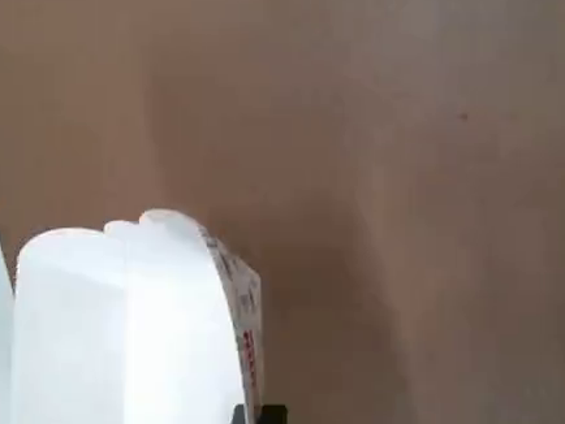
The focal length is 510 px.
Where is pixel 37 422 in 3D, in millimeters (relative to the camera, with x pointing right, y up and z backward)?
(-94, -80, -187)

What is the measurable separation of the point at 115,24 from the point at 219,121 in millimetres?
80

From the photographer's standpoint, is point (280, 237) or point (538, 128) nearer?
point (538, 128)

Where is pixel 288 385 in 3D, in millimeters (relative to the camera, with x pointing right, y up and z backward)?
(3, -93, -265)

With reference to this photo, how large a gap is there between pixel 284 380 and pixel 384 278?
0.266 feet

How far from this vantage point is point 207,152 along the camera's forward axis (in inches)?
10.42

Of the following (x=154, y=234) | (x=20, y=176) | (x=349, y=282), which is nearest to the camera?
(x=154, y=234)

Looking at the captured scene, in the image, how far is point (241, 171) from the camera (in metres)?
0.26

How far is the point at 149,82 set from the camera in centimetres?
27.3

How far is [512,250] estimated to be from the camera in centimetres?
21.1

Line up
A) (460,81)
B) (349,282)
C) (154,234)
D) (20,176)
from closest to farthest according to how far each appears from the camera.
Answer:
(154,234)
(460,81)
(349,282)
(20,176)

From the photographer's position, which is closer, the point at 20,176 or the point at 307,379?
the point at 307,379

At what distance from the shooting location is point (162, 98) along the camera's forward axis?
0.27 meters

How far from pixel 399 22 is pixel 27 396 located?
0.694ft

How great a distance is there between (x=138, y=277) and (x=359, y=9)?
147 millimetres

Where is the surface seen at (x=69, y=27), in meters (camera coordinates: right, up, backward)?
(-0.118, 0.102, -0.289)

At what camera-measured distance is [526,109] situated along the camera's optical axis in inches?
7.96

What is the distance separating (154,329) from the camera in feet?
0.64

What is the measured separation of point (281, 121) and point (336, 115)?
0.03 metres

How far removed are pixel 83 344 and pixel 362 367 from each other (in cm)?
13.1

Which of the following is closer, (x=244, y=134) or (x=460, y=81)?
(x=460, y=81)

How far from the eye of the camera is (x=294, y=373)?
0.860ft

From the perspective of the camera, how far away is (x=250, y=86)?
0.25 meters
